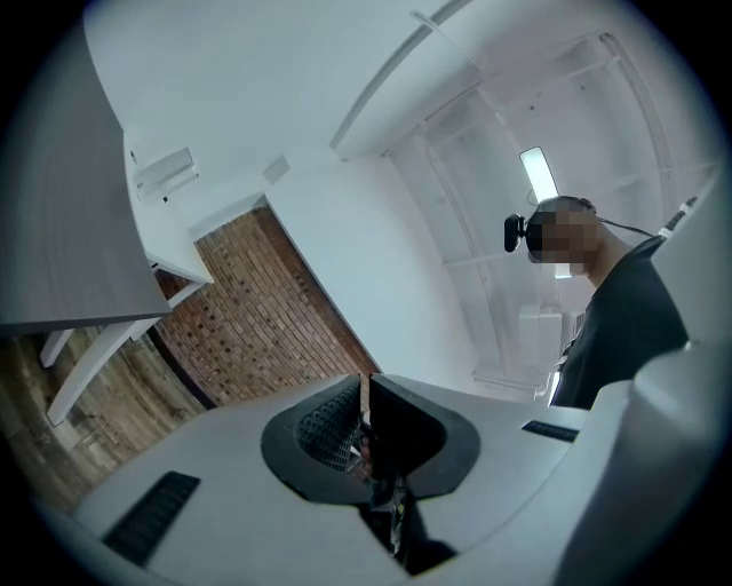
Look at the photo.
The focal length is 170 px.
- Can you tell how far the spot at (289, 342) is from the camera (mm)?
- The depth is 1314 mm.
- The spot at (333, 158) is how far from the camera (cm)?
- About 125.6 cm.
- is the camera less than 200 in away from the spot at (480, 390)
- yes
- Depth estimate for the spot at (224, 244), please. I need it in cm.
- Roughly 108.6 cm.
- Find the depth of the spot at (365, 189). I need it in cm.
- Roughly 163.3 cm from the viewpoint.
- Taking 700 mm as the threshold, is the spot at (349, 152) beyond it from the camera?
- yes
